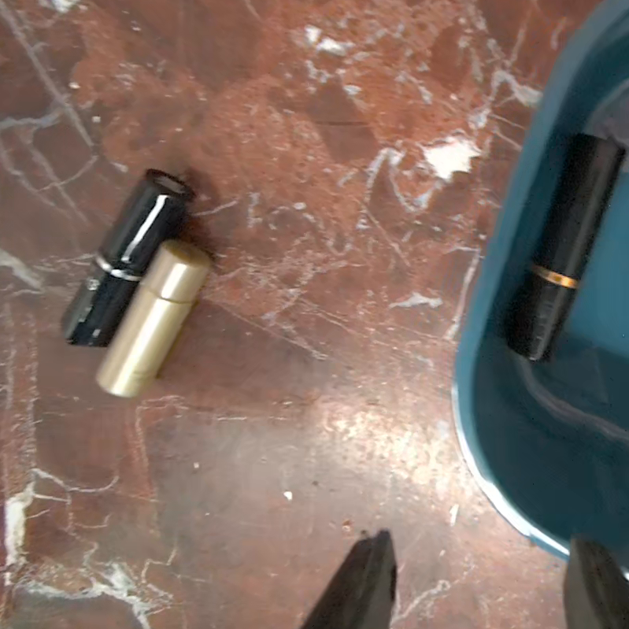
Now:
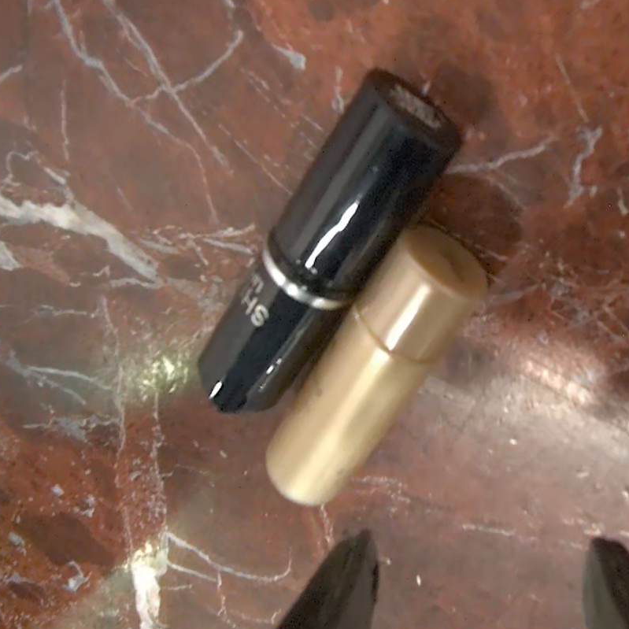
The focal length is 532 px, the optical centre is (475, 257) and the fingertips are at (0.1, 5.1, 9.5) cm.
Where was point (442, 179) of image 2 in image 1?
[190, 218]
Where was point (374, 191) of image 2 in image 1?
[149, 221]
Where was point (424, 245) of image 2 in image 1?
[176, 246]
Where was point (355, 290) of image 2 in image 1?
[143, 270]
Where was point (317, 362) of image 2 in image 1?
[125, 314]
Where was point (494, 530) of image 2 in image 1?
[237, 418]
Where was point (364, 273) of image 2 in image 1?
[147, 260]
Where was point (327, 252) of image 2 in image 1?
[130, 252]
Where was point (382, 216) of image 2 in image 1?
[154, 232]
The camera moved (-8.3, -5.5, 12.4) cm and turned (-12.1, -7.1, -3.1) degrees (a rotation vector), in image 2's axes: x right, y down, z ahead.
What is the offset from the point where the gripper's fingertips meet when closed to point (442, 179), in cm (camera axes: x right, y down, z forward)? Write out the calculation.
Same point in image 1: (190, 218)
Lens distortion: small
With the camera's turn undone = (190, 218) rotated by (12.1, 7.1, 3.1) degrees = (266, 93)
Parallax in x = 266 - 442 = -176 px
Pixels from centre = 266 - 475 = -209 px
Depth = (focal length * move right - pixels from centre * move ahead) / parallax = (532 * (-8.3) - (-209) * 12.4) / (-176) = (-4415.6 - (-2591.6)) / (-176) = -1824 / (-176) = 10.4 cm
Right of the camera = (x - centre x) * depth / focal length = (442 - 475) * 10.4 / 532 = -0.6 cm
Down from the camera = (y - centre y) * depth / focal length = (179 - 257) * 10.4 / 532 = -1.5 cm
From the fingertips = (right, down, depth) - fingertips = (-0.6, -1.5, 10.4) - (0.1, 5.1, 9.5) = (-0.7, -6.6, 0.9) cm
Would the fingertips close on that exact spot? no
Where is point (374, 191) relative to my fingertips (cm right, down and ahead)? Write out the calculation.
Same point in image 1: (149, 221)
Lens distortion: small
With the camera's turn undone = (149, 221) rotated by (12.1, 7.1, 3.1) degrees = (228, 95)
Parallax in x = 228 - 374 = -146 px
Pixels from centre = 228 - 475 = -247 px
Depth = (focal length * move right - pixels from centre * move ahead) / parallax = (532 * (-8.3) - (-247) * 12.4) / (-146) = (-4415.6 - (-3062.8)) / (-146) = -1352.8 / (-146) = 9.3 cm
Right of the camera = (x - centre x) * depth / focal length = (374 - 475) * 9.3 / 532 = -1.8 cm
Down from the camera = (y - centre y) * depth / focal length = (191 - 257) * 9.3 / 532 = -1.2 cm
From the fingertips = (right, down, depth) - fingertips = (-1.8, -1.2, 9.3) - (0.1, 5.1, 9.5) = (-1.9, -6.3, -0.2) cm
Would the fingertips close on that exact spot? no
